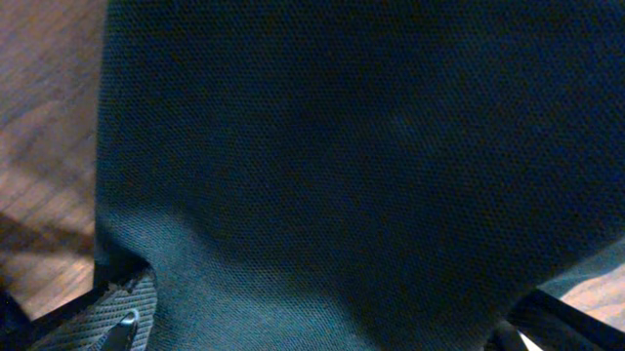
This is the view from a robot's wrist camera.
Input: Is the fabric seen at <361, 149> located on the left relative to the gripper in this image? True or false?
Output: False.
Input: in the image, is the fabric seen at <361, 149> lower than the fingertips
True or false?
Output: False.
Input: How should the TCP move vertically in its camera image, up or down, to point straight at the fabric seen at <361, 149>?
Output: up
